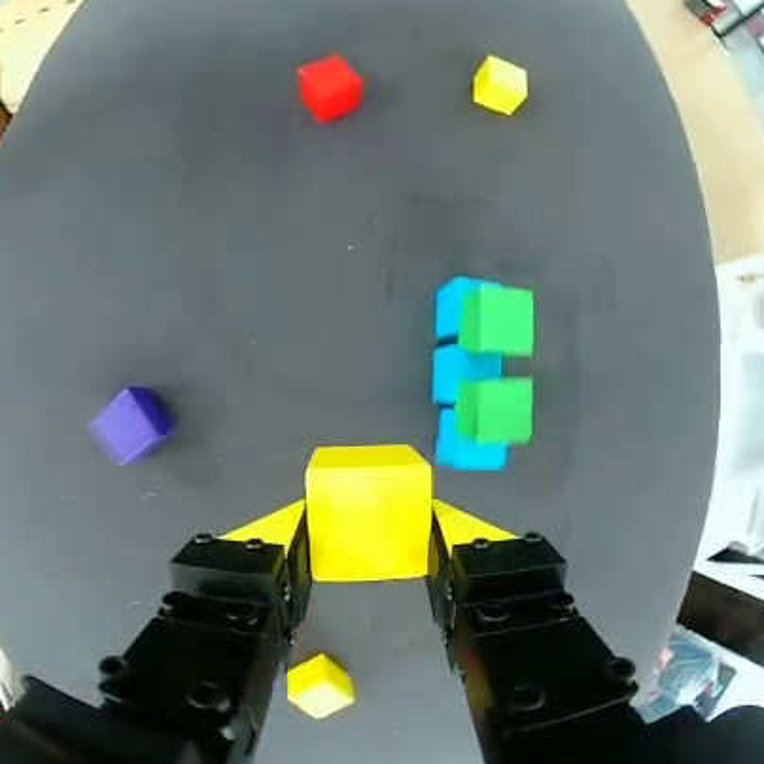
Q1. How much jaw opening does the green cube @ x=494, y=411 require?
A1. The green cube @ x=494, y=411 has a width of 1.4 inches.

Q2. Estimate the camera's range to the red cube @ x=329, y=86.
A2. The camera depth at the red cube @ x=329, y=86 is 7.9 inches.

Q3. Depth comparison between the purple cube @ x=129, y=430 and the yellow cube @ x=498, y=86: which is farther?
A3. Of the pair the purple cube @ x=129, y=430 and the yellow cube @ x=498, y=86, the one farther out is the yellow cube.

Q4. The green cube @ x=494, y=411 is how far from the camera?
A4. The range from the camera to the green cube @ x=494, y=411 is 6.8 inches.

